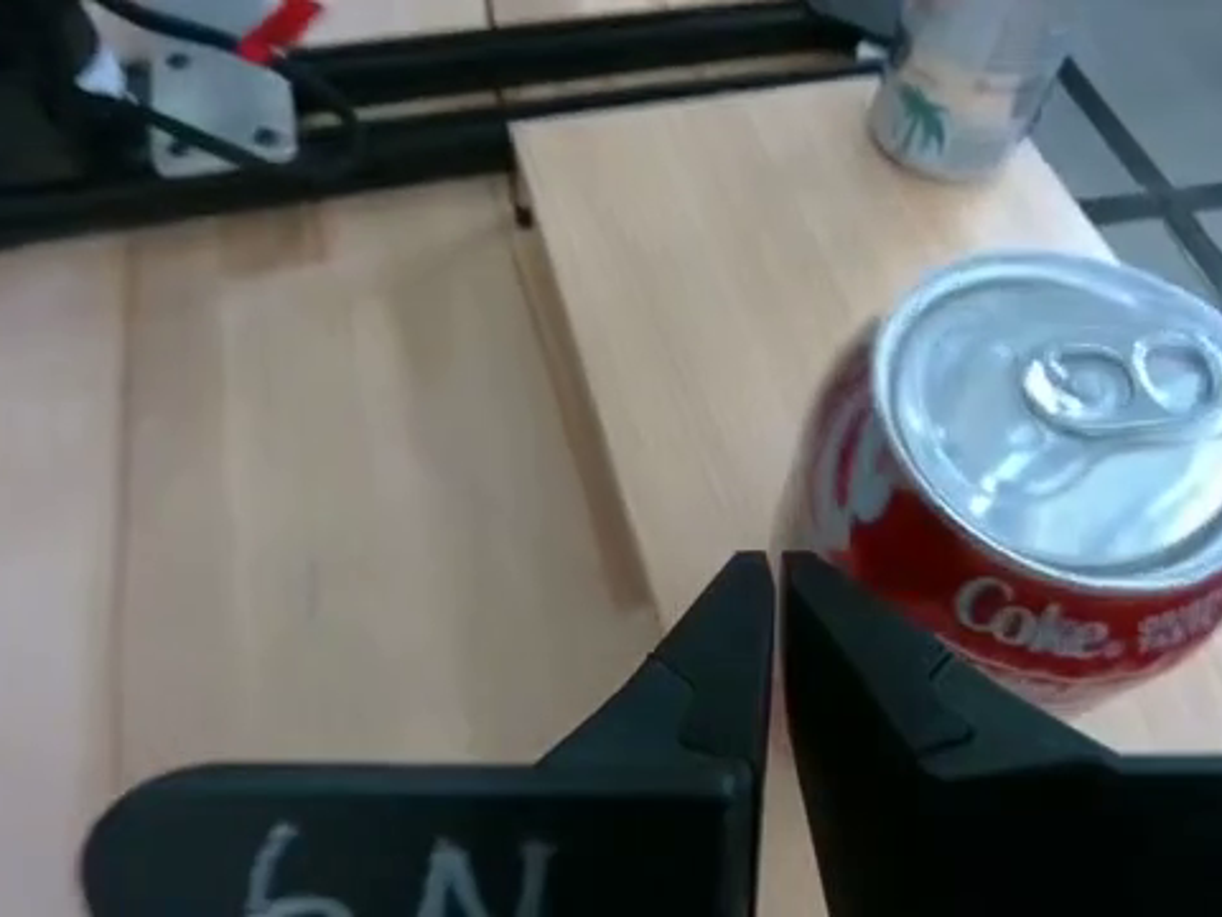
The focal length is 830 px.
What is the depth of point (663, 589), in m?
0.220
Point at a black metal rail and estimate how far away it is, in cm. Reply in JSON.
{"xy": [431, 146], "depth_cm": 33.4}
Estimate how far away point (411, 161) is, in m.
0.338
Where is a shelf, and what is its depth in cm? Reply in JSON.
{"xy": [668, 281], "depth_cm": 27.5}
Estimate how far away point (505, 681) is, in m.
0.247
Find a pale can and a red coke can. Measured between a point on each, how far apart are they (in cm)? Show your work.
Pale can: at (966, 92), depth ≈ 27.2 cm
Red coke can: at (1060, 497), depth ≈ 9.9 cm
Offset across the image ≈ 13.1 cm
Depth offset = 27.2 - 9.9 = 17.3 cm
Straight-line distance = √(offset across the image² + depth offset²) = √(13.1² + 17.3²) = 21.7 cm
